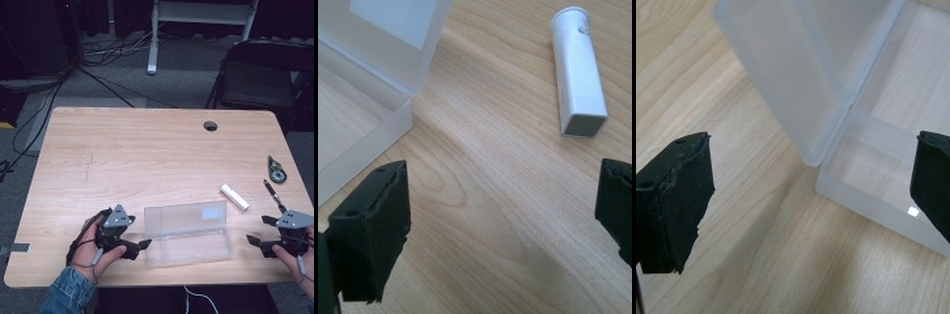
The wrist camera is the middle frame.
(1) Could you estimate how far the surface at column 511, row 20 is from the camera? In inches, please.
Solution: 8.6 inches.
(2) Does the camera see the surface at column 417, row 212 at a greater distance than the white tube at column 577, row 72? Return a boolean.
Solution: False
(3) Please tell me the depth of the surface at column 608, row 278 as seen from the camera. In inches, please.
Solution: Approximately 4.6 inches.
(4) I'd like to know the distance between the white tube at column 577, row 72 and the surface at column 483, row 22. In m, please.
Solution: About 0.094 metres.
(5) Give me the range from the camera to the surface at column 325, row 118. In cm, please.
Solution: Close to 15.8 centimetres.
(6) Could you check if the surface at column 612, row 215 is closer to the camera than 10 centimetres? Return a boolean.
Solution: True
